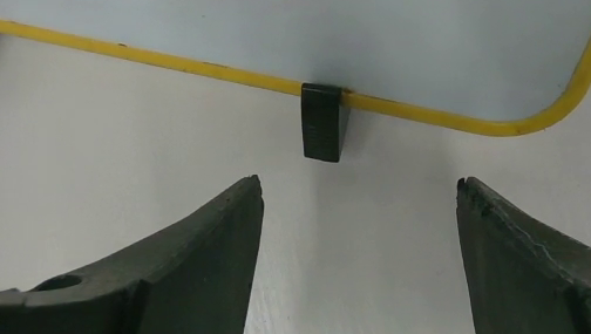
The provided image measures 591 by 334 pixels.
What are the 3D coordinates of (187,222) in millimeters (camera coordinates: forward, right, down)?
(111, -22, 11)

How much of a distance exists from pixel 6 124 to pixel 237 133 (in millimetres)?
95

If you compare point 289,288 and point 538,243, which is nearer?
point 538,243

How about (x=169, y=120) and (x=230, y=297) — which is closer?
(x=230, y=297)

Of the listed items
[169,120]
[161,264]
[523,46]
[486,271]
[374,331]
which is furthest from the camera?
[169,120]

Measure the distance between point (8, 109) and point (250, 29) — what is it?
0.120 m

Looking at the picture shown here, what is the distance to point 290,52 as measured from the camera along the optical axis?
161mm

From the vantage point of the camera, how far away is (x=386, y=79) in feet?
0.514

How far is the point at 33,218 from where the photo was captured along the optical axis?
0.702 ft

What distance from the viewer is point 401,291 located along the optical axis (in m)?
0.186

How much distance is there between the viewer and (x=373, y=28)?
0.145 m

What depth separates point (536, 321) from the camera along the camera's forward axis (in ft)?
0.262

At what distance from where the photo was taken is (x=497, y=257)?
0.101 metres

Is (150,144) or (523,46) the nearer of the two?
(523,46)

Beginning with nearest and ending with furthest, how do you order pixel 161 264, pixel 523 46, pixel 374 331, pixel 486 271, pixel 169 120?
pixel 161 264, pixel 486 271, pixel 523 46, pixel 374 331, pixel 169 120

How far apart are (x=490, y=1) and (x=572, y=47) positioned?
2.7 centimetres

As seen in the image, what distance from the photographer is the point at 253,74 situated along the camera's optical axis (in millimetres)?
174

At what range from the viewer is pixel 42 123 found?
8.59 inches

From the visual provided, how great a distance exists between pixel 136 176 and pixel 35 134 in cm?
4.7

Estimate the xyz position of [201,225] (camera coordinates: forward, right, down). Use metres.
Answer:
(0.108, -0.019, 0.012)

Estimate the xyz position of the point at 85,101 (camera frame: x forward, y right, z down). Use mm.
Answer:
(216, -84, -27)

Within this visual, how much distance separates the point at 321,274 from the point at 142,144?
0.286 ft

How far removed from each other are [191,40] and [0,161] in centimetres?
10.3
